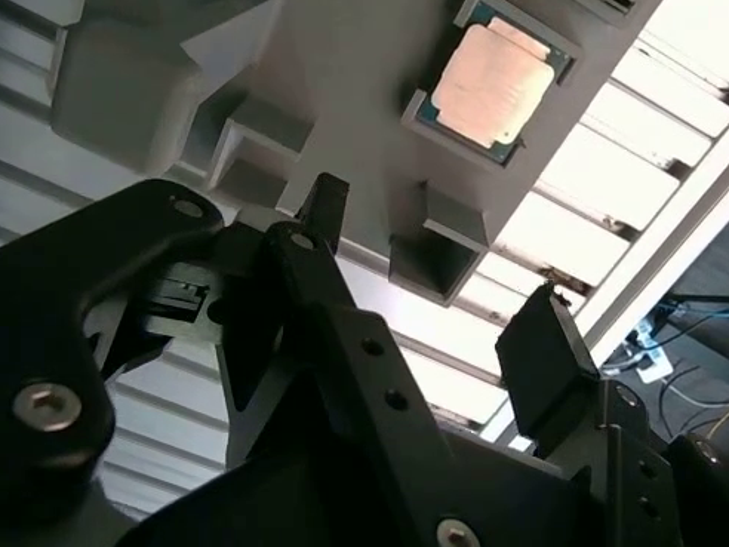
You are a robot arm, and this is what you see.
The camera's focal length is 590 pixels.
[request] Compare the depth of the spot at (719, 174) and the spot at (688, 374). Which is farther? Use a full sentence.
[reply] Of the spot at (719, 174) and the spot at (688, 374), the one farther from the camera is the spot at (688, 374).
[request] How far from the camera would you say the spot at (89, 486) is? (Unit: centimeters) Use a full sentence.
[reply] Looking through the camera, the spot at (89, 486) is about 6.3cm away.
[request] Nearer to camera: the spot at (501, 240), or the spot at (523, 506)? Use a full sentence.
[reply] Comparing the spot at (501, 240) with the spot at (523, 506), the nearer to the camera is the spot at (523, 506).
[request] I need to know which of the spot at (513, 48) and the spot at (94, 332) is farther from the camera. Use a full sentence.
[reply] For the spot at (513, 48) versus the spot at (94, 332), the deeper object is the spot at (513, 48).
